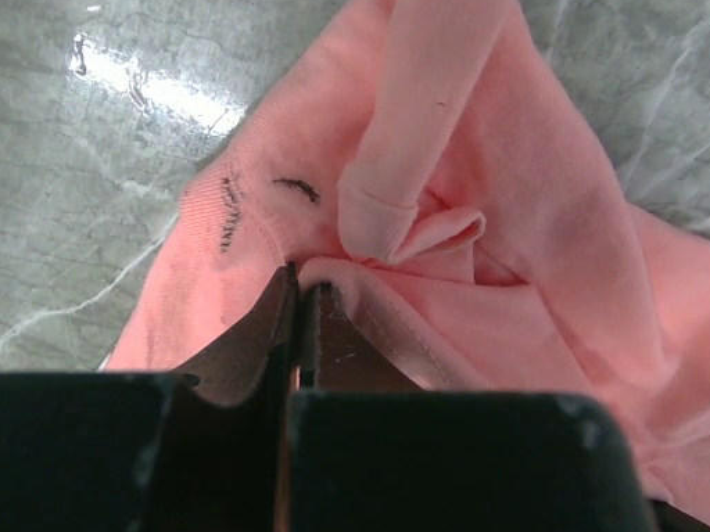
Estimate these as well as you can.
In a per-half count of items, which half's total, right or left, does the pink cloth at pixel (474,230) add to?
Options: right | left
right
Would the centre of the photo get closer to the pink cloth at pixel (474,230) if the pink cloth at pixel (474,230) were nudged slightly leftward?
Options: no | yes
yes
